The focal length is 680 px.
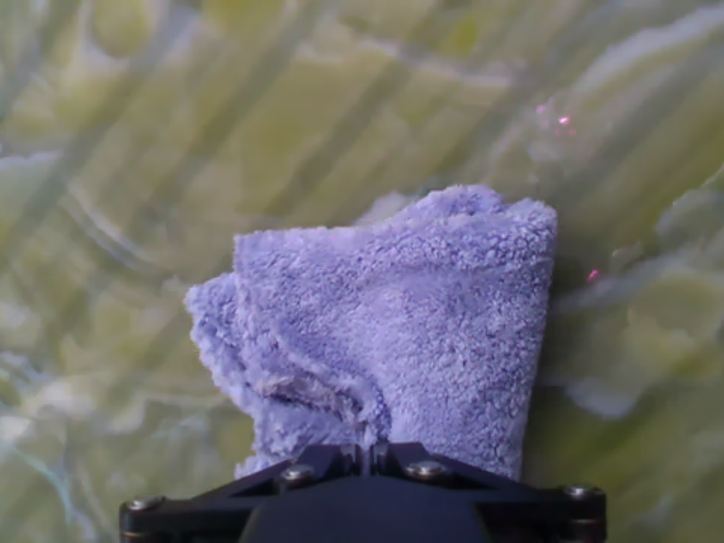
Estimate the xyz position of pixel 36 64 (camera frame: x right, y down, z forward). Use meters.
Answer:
(-0.135, -0.086, 0.287)

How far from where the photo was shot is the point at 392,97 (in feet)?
0.859

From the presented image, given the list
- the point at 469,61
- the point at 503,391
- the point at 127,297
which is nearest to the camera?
the point at 503,391

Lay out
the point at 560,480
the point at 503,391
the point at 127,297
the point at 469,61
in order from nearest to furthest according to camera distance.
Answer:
the point at 503,391, the point at 469,61, the point at 560,480, the point at 127,297

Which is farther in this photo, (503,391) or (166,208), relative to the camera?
(166,208)

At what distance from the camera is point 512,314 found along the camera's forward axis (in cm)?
21.2

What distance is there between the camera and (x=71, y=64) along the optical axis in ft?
0.932

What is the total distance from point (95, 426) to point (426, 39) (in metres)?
0.224

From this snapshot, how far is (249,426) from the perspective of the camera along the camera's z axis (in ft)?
0.993

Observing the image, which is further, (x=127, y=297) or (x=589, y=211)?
(x=127, y=297)

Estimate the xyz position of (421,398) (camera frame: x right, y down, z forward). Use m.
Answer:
(0.019, 0.040, 0.215)

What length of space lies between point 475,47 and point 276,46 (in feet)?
0.252

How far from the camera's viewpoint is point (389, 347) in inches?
8.63

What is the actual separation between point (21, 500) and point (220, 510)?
272mm

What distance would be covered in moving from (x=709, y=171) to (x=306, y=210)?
0.152 m

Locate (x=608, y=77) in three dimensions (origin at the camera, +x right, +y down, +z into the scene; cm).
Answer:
(8.9, -7.0, 24.6)

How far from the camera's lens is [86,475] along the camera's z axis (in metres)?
0.324

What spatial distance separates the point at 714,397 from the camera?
0.858ft

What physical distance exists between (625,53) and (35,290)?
0.866ft

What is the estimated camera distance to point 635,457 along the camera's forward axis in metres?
0.272

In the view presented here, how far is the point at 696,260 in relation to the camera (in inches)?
9.94

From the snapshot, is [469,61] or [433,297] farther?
[469,61]

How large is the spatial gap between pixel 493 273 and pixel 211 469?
6.79 inches
